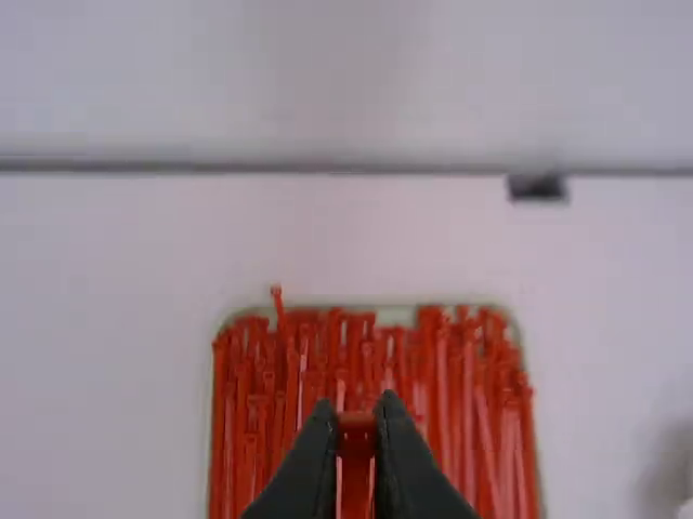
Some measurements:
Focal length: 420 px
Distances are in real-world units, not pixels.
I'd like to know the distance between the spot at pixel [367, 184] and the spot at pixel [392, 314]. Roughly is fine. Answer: About 13 cm
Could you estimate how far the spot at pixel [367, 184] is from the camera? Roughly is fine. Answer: About 41 cm
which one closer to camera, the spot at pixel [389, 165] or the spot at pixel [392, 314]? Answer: The spot at pixel [392, 314]
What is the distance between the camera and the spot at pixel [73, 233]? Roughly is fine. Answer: About 37 cm
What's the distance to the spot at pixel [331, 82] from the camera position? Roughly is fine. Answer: About 33 cm
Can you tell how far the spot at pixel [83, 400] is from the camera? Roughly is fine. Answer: About 33 cm
